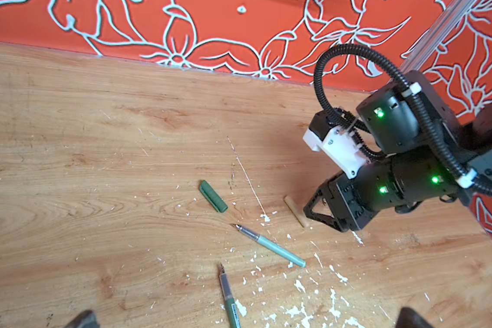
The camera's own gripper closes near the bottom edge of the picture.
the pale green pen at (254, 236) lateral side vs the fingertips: right
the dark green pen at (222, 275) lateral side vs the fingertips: left
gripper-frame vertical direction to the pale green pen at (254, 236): down
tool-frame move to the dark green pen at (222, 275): left: 0.02 m; down: 0.21 m; forward: 0.22 m
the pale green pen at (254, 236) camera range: 0.44 m
